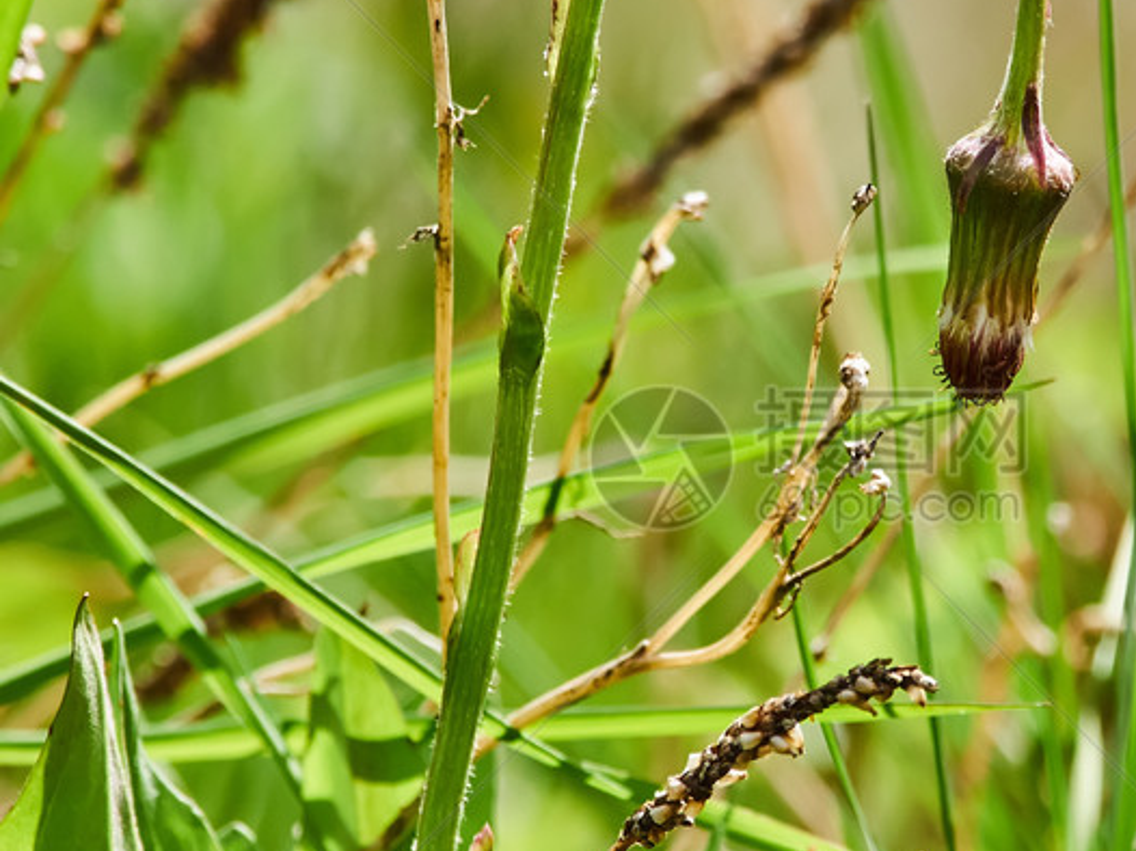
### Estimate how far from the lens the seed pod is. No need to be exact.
about 20 cm

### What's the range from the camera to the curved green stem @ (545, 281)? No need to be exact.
about 20 cm

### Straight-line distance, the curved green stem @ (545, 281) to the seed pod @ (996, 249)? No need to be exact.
about 3 cm

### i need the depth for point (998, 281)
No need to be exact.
about 20 cm

